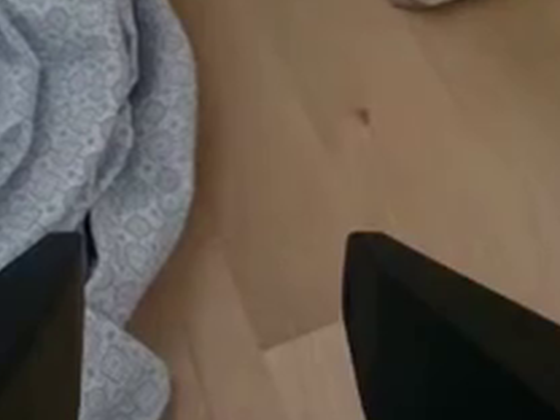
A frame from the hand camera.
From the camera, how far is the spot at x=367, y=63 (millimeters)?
~298 millimeters
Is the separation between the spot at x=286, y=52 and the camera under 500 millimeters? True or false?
True
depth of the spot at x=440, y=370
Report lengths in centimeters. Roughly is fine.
~9 centimeters
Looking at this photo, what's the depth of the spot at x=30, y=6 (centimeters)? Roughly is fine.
~24 centimeters
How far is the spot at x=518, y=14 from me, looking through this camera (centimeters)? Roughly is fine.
~30 centimeters
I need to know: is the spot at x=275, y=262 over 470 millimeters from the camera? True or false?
False
